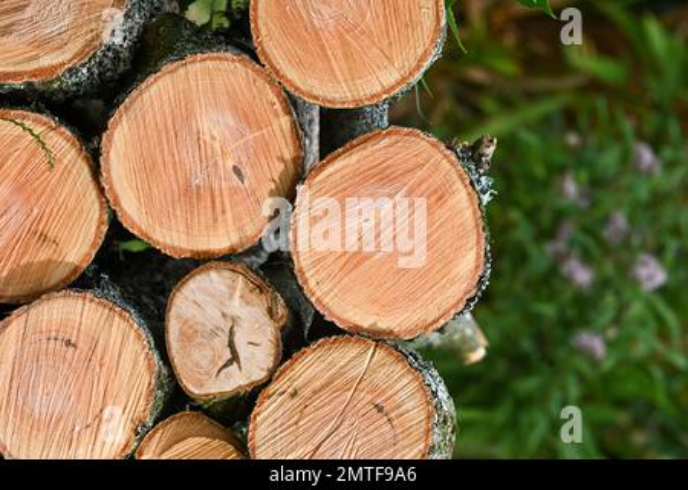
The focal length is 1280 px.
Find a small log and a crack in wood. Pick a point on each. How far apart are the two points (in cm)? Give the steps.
Small log: pixel (201, 155), depth ≈ 92.7 cm
Crack in wood: pixel (231, 352), depth ≈ 93.5 cm
Difference across the image ≈ 14.5 cm
Depth difference = 93.5 - 92.7 = 0.8 cm
Distance = sqrt(difference across the image^2 + depth difference^2) = sqrt(14.5^2 + 0.8^2) = 14.5 cm
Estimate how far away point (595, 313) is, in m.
1.374
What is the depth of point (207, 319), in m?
0.936
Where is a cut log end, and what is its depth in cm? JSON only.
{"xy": [389, 235], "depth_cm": 91.6}
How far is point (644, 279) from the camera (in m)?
1.344
